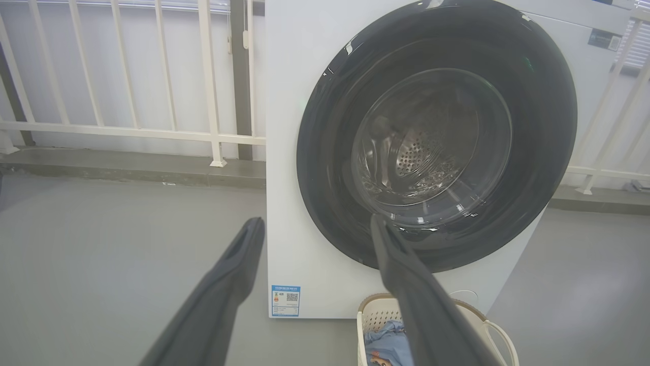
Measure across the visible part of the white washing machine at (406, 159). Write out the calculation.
Real size: about 52.7 cm
Edge pixels: (267, 159), (568, 159)
Size in the image = 568 - 267 = 301 px
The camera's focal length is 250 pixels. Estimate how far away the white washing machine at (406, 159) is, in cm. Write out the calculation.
Distance = focal length * real size / size in the image = 250 * 52.7 / 301 = 43.8 cm
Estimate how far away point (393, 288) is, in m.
0.080
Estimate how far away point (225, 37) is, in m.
1.117
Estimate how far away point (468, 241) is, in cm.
50.5
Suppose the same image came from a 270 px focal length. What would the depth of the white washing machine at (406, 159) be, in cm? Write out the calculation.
Distance = focal length * real size / size in the image = 270 * 52.7 / 301 = 47.3 cm
